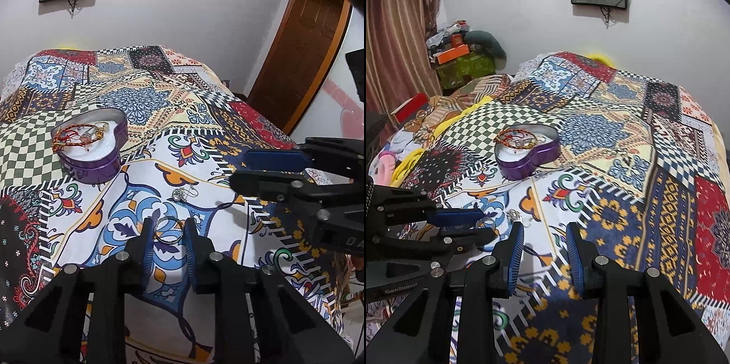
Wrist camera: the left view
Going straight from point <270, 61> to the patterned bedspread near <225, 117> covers 1967 mm.
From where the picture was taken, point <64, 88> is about 315 mm away.
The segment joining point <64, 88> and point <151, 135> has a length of 333 mm.
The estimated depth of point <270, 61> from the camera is 1431 mm.
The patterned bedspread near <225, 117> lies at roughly 287 mm from the camera.
